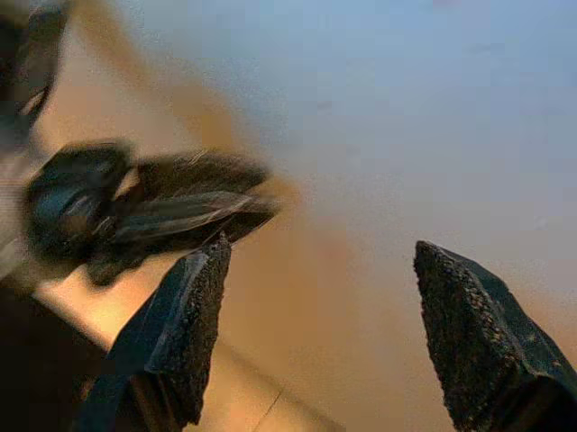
depth from camera for the spot at <147, 253>
(Unit: m)
Answer: ~0.147 meters
Roughly how far is the spot at <129, 265> from the spot at <154, 405> in the actual scene? (Unit: m)
Answer: ~0.089 meters
Find the depth of the spot at <36, 274>. (Unit: m)
Answer: ~0.155 meters
Which one's further back, the spot at <154, 405> or the spot at <238, 75>?
Answer: the spot at <238, 75>
Estimate the camera's range to the spot at <129, 265>. (Unit: m)
Answer: ~0.147 meters
what is distance of the spot at <563, 374> to the camera
(Unit: m)
Answer: ~0.064 meters
Determine whether the spot at <359, 153> is located at a distance greater than 0.4 meters from the camera.
Answer: no
